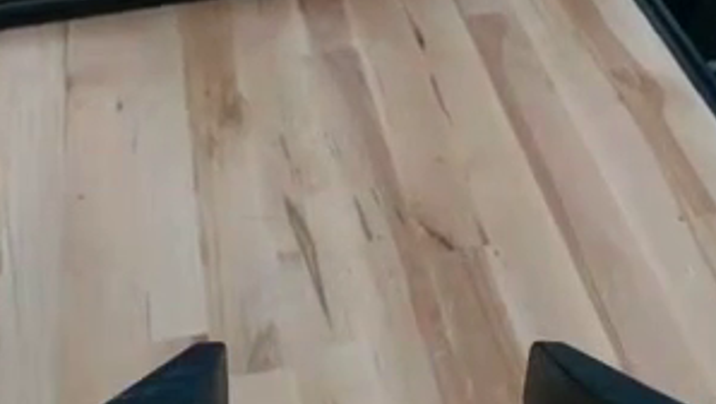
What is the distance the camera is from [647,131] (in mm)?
549

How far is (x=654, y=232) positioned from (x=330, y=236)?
0.202 meters

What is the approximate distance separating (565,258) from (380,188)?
0.410 ft

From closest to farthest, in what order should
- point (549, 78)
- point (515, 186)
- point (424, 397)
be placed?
point (424, 397)
point (515, 186)
point (549, 78)

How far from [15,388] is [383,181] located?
0.848 feet

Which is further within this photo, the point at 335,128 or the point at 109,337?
the point at 335,128

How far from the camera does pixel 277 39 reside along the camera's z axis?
0.616m

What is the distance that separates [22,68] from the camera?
59.7cm

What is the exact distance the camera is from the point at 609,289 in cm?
46.4

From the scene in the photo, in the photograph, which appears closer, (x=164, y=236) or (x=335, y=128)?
(x=164, y=236)

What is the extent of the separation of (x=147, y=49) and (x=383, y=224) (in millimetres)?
253

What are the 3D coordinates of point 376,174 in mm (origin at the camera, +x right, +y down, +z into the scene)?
(11, -18, 524)

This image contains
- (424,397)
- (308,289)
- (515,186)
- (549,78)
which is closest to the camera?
(424,397)

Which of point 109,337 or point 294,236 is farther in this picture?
point 294,236

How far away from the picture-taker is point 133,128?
0.555 m

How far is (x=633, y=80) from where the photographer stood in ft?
1.909

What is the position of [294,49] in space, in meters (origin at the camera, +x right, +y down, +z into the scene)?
(-0.050, -0.118, 0.609)

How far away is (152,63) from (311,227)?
207 mm

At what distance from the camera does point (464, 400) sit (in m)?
0.418

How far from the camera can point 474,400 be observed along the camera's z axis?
41.8 centimetres

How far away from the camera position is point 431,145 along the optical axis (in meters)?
0.542

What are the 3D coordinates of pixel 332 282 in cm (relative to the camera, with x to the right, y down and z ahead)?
(-1.6, 4.9, 46.8)

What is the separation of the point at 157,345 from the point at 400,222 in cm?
16.8
